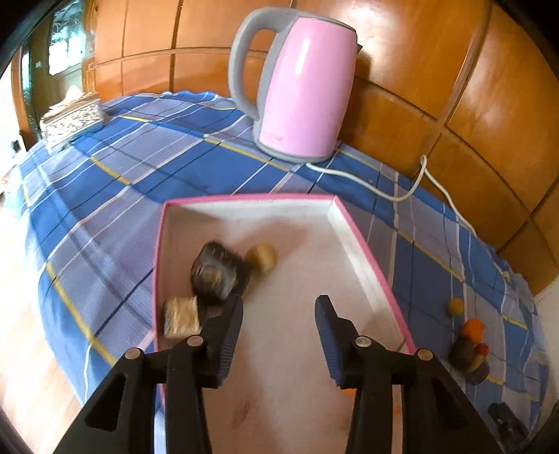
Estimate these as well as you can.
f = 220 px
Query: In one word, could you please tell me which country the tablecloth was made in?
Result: Unknown
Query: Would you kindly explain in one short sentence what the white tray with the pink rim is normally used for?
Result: It is normally used for holding or carrying items.
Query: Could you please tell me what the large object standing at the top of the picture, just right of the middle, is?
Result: An electric kettle
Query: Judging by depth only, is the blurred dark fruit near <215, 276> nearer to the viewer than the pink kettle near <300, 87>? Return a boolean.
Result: true
